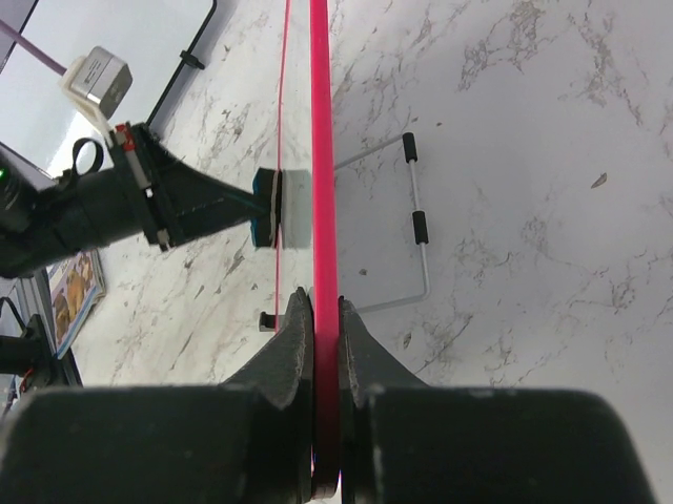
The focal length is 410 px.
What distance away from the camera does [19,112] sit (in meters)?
0.73

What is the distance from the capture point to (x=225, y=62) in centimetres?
65.1

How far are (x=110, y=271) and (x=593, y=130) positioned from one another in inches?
26.74

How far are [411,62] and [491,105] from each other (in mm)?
111

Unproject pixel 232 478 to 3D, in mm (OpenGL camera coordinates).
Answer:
(-8, -17, -31)

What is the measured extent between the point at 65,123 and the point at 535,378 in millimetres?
821

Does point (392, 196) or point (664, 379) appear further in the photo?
point (392, 196)

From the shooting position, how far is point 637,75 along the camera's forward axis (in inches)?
10.98

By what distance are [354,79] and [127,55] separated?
478mm

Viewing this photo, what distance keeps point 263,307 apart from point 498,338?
239 millimetres

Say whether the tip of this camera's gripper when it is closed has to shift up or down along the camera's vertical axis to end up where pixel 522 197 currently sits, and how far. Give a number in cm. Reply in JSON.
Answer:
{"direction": "up", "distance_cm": 6.2}

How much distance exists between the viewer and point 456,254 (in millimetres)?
318

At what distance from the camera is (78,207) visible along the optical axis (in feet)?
0.98

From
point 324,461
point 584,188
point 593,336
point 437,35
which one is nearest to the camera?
point 324,461

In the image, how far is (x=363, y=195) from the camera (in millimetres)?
393

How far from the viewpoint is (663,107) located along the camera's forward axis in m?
0.26

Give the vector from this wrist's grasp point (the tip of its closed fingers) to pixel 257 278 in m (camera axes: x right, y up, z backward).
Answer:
(-0.082, -0.007, -0.299)

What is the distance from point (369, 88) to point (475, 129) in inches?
5.59

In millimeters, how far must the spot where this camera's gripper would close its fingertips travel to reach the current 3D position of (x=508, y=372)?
178

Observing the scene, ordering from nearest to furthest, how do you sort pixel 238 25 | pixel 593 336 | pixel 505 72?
pixel 593 336, pixel 505 72, pixel 238 25

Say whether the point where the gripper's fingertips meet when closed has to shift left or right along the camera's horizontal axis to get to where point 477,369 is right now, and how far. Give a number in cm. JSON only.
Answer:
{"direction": "right", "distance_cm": 10.1}

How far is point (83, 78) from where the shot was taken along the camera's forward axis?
29.4 cm

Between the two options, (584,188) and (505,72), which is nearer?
(584,188)

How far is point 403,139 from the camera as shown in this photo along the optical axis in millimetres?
380

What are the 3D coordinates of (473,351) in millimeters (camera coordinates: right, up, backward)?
(98, -69, -288)

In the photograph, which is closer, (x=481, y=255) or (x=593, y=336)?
(x=593, y=336)

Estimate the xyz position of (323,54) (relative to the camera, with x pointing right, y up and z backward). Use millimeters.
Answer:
(-3, 60, -122)
